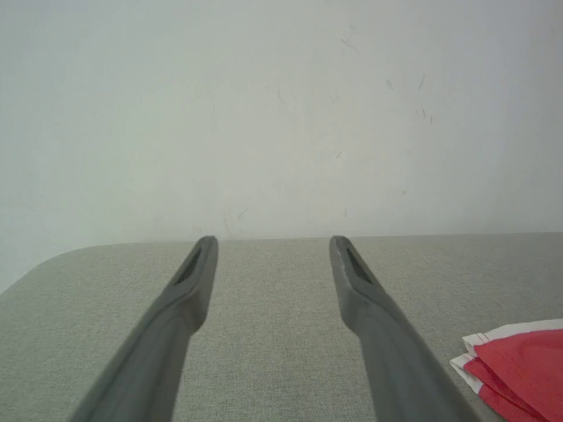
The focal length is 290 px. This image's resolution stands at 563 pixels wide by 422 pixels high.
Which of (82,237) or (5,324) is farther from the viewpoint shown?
(82,237)

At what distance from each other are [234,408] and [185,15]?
55.8cm

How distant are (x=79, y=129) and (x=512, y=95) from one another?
2.735 feet

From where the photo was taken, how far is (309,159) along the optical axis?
0.58m

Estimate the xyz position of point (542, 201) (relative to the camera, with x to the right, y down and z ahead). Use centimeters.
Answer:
(60.7, -2.3, 64.5)

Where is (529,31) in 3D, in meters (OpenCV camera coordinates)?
(0.450, -0.328, 0.508)

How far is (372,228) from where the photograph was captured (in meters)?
0.65

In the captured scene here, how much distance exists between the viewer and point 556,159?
60.7cm

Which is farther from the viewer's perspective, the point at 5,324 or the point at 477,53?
the point at 477,53

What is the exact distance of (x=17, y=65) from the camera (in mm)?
492

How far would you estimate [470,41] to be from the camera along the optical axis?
1.680ft

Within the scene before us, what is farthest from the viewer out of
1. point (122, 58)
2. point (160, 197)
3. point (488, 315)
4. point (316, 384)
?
point (160, 197)

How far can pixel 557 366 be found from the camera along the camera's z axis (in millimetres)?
198

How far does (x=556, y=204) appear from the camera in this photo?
0.65 m

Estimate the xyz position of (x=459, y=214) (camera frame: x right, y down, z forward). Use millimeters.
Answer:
(407, 8, 649)

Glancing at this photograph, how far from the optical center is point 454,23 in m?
0.50

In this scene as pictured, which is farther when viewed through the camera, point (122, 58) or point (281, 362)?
point (122, 58)

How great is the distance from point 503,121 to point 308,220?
443 mm

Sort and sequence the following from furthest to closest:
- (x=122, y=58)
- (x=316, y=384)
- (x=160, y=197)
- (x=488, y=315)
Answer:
1. (x=160, y=197)
2. (x=122, y=58)
3. (x=488, y=315)
4. (x=316, y=384)

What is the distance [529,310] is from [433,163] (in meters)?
0.36

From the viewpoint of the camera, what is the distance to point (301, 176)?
0.60m

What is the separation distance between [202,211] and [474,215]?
24.21 inches

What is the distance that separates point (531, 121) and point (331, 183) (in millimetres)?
428
